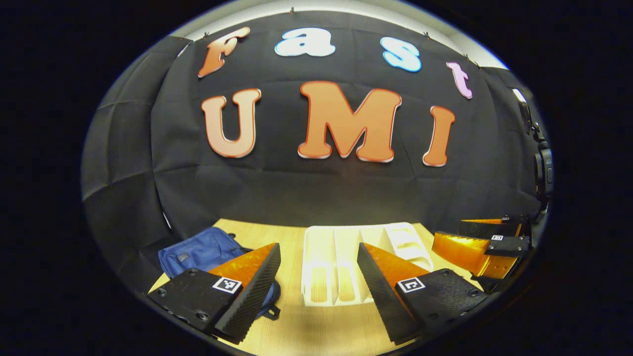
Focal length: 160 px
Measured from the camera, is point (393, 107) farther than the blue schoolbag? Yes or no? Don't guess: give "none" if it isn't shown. yes
